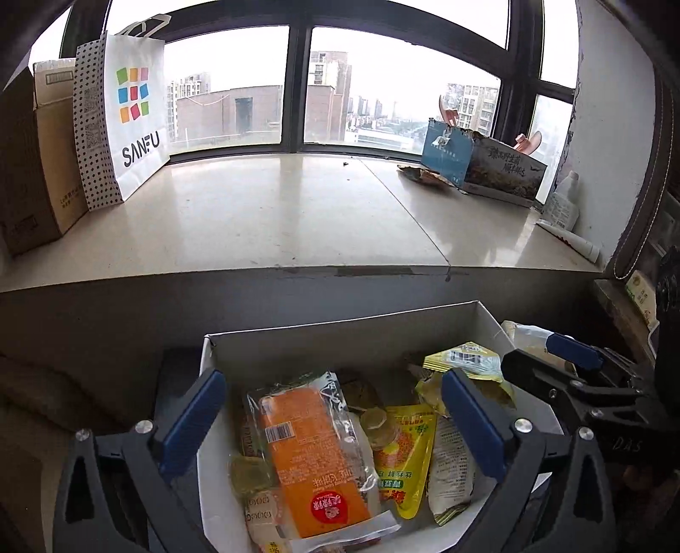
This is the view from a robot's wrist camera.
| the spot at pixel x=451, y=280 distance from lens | 0.31 metres |
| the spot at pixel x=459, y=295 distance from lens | 0.34 metres |
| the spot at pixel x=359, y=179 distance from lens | 0.51 metres |
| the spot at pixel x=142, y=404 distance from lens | 0.41 metres |
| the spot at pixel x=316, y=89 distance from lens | 0.57 metres |
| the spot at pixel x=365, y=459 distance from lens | 0.20 metres |
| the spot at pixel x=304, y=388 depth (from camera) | 0.23 metres |
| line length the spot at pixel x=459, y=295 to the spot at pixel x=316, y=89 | 0.67 metres |
